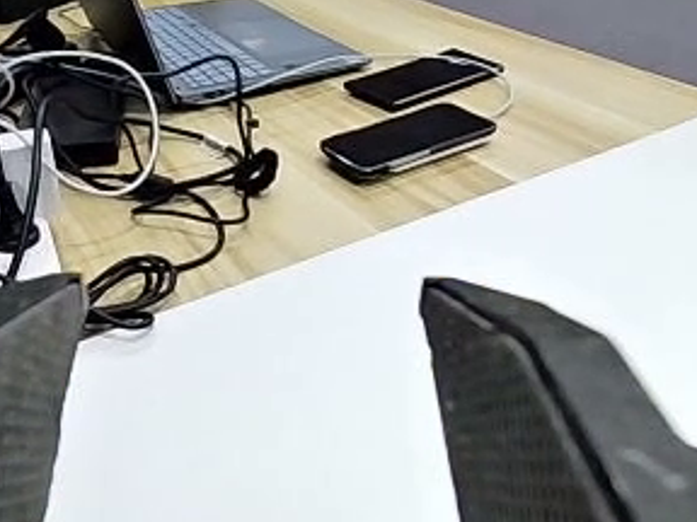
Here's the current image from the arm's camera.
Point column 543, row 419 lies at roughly 3 in from the camera.
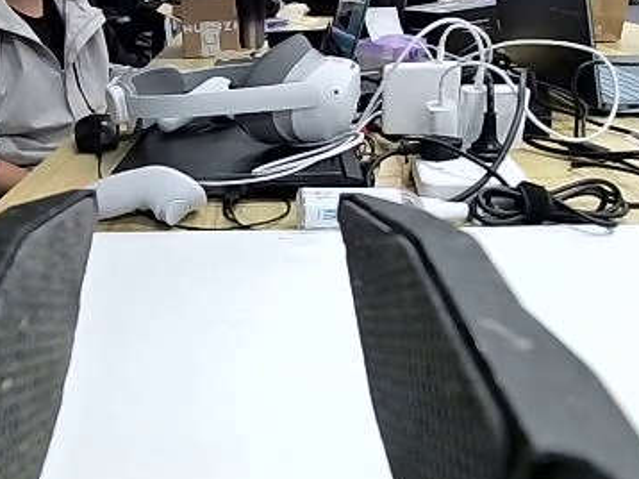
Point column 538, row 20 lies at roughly 35 in from the camera.
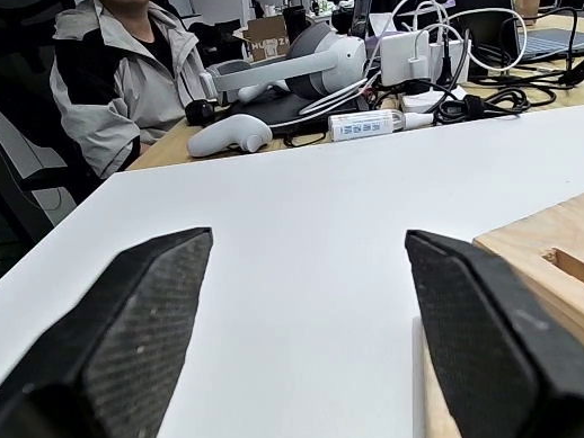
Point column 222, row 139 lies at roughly 20 in from the camera.
